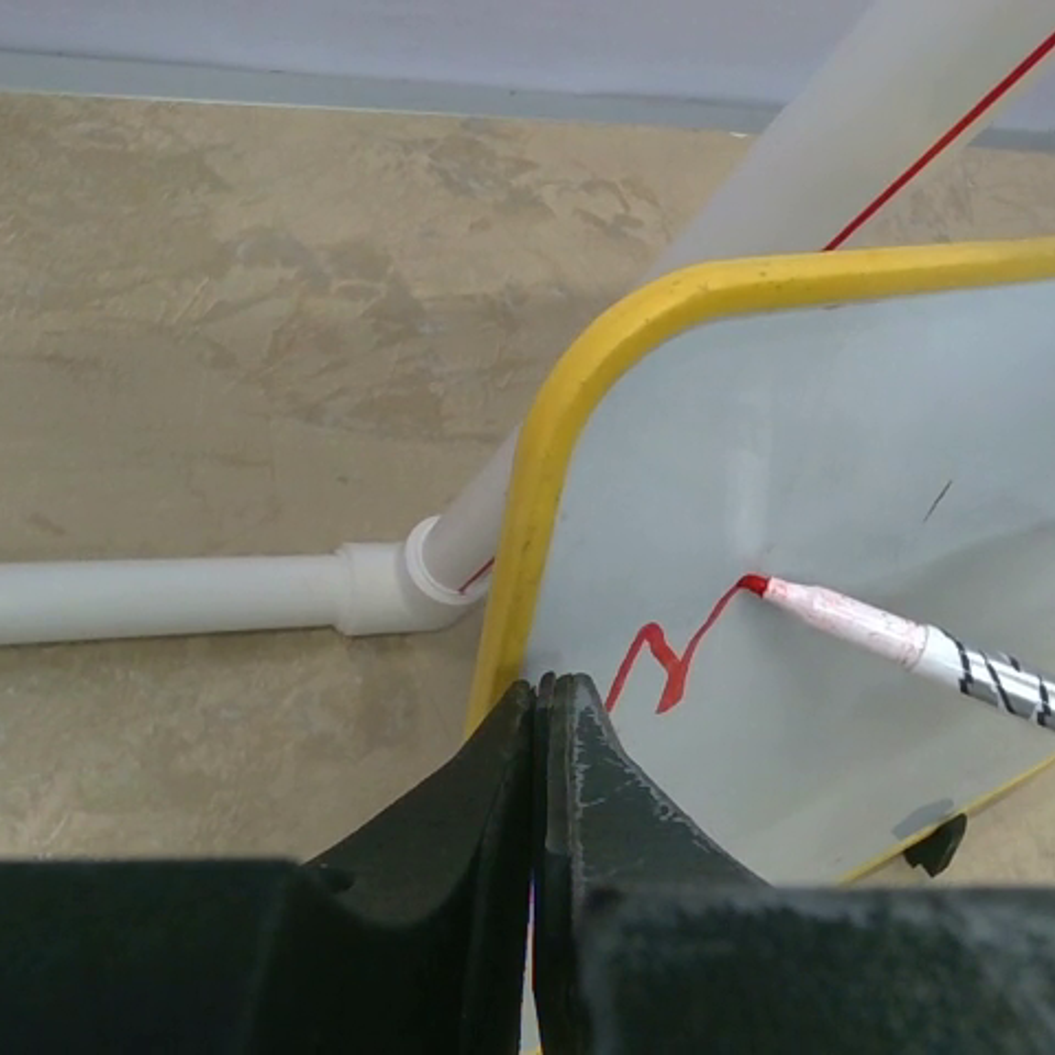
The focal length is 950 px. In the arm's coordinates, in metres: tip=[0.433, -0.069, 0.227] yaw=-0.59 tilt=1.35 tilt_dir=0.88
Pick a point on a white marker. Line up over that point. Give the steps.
White marker: pixel (987, 675)
Spot straight below the gripper: (320, 871)
Gap right in the image ≈ 0.081 m
Gap up in the image ≈ 0.011 m
Image right, in the arm's axes = (cos(yaw), sin(yaw)) = (cos(-0.59), sin(-0.59)) = (0.831, -0.556)
Image up, in the arm's axes = (-sin(yaw), cos(yaw)) = (0.556, 0.831)
Move = gap right × image right + gap up × image up = 0.081 × (0.831, -0.556) + 0.011 × (0.556, 0.831) = (0.073, -0.036) m
New position = tip + move = (0.433, -0.069) + (0.073, -0.036) = (0.506, -0.105) m
Length of the move = √(0.073² + (-0.036)²) = 0.081 m
Already lined up (within 0.02 m)? 0.081 ≥ 0.02, so no
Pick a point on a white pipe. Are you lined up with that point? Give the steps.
White pipe: pixel (915, 78)
Spot straight below the gripper: (320, 871)
Gap right in the image ≈ 0.027 m
Gap up in the image ≈ 0.076 m
Image right, in the arm's axes = (cos(yaw), sin(yaw)) = (cos(-0.59), sin(-0.59)) = (0.831, -0.556)
Image up, in the arm's axes = (-sin(yaw), cos(yaw)) = (0.556, 0.831)
Move = gap right × image right + gap up × image up = 0.027 × (0.831, -0.556) + 0.076 × (0.556, 0.831) = (0.065, 0.048) m
New position = tip + move = (0.433, -0.069) + (0.065, 0.048) = (0.498, -0.021) m
Length of the move = √(0.065² + 0.048²) = 0.081 m
Lined up (within 0.02 m)? 0.081 ≥ 0.02, so no
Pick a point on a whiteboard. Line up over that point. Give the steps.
Whiteboard: pixel (998, 456)
Spot straight below the gripper: (320, 871)
Gap right in the image ≈ 0.094 m
Gap up in the image ≈ 0.061 m
Image right, in the arm's axes = (cos(yaw), sin(yaw)) = (cos(-0.59), sin(-0.59)) = (0.831, -0.556)
Image up, in the arm's axes = (-sin(yaw), cos(yaw)) = (0.556, 0.831)
Move = gap right × image right + gap up × image up = 0.094 × (0.831, -0.556) + 0.061 × (0.556, 0.831) = (0.112, -0.002) m
New position = tip + move = (0.433, -0.069) + (0.112, -0.002) = (0.545, -0.071) m
Length of the move = √(0.112² + (-0.002)²) = 0.112 m
Already lined up (within 0.02 m)? 0.112 ≥ 0.02, so no
